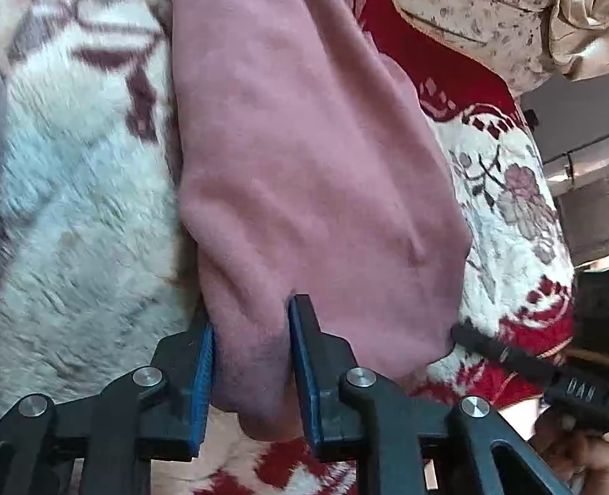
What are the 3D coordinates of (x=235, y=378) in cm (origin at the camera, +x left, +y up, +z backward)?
(2.1, -4.1, -11.2)

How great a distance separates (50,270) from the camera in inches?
3.51

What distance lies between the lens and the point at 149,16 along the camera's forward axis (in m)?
0.137

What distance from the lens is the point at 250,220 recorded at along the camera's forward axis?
4.97 inches

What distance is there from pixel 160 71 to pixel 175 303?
0.314 ft

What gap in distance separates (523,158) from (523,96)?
1.606ft

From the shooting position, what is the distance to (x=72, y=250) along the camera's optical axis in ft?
0.315

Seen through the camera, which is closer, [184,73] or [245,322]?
[245,322]

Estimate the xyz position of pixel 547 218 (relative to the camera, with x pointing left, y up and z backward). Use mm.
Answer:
(-419, 40, -552)

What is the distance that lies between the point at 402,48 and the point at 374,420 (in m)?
0.509

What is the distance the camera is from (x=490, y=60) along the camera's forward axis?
0.611m

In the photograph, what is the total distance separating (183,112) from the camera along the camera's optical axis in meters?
0.133

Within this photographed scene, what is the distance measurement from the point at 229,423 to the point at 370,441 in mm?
80

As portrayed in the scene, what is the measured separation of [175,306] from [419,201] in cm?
13.2

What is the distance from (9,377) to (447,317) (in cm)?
21.4

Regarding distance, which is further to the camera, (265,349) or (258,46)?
(258,46)

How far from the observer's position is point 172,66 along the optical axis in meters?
0.140

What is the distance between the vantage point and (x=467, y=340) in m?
0.217

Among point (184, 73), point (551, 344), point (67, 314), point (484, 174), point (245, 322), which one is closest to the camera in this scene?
point (67, 314)

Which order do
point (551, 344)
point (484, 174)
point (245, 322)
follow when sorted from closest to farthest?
1. point (245, 322)
2. point (551, 344)
3. point (484, 174)

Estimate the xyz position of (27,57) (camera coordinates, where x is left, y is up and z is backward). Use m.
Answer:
(0.089, 0.062, -0.088)

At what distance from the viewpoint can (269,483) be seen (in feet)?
0.459

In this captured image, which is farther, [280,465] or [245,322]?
[280,465]
